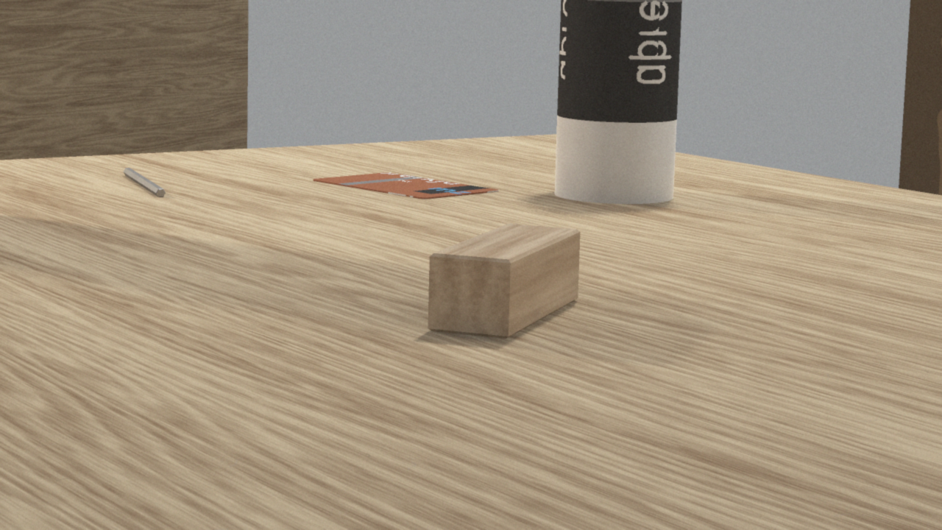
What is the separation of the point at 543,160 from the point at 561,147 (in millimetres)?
158

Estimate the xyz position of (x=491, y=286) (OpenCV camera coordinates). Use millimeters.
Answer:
(7, 7, 657)

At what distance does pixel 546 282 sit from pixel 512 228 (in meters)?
0.037

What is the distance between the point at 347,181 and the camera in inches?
40.94

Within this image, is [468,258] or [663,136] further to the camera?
[663,136]

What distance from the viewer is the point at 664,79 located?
98.7 cm

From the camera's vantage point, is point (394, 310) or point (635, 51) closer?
point (394, 310)

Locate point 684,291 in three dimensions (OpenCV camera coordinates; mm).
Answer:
(80, 10, 754)

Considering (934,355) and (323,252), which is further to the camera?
(323,252)

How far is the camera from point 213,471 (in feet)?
1.612

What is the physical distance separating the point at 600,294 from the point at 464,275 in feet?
0.319

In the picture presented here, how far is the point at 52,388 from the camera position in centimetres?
57.3

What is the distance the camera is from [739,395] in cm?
58.7

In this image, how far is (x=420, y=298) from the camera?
0.725m

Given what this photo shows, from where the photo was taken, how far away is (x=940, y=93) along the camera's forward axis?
4.015m

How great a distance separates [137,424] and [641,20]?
1.636ft

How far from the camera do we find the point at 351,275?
0.768 meters
